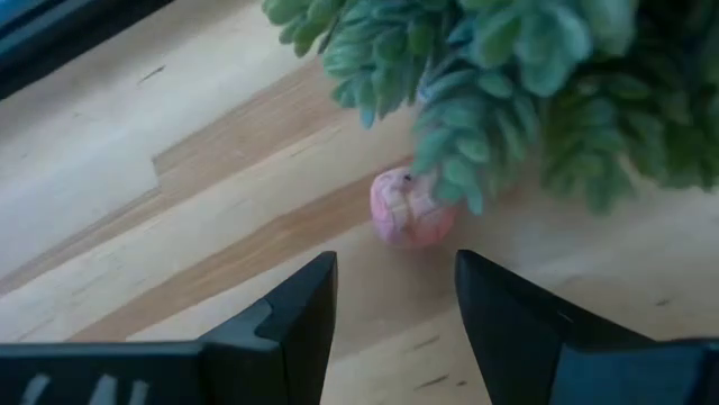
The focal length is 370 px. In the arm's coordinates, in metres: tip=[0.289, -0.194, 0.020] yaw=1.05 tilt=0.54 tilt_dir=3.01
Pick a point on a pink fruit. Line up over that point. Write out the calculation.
Pink fruit: at (410, 207)
Where the gripper would land: (412, 262)
Offset right in the image ≈ 0.001 m
Offset up in the image ≈ 0.018 m
Image right, in the arm's axes = (cos(yaw), sin(yaw)) = (cos(1.05), sin(1.05)) = (0.498, 0.867)
Image up, in the arm's axes = (-sin(yaw), cos(yaw)) = (-0.867, 0.498)
Move = offset right × image right + offset up × image up = 0.001 × (0.498, 0.867) + 0.018 × (-0.867, 0.498) = (-0.015, 0.010) m
Target = tip + move = (0.289, -0.194) + (-0.015, 0.010) = (0.274, -0.184) m
Length of the move = √((-0.015)² + 0.010²) = 0.018 m
Lined up before moving (within 0.02 m)? 0.018 < 0.02, so yes
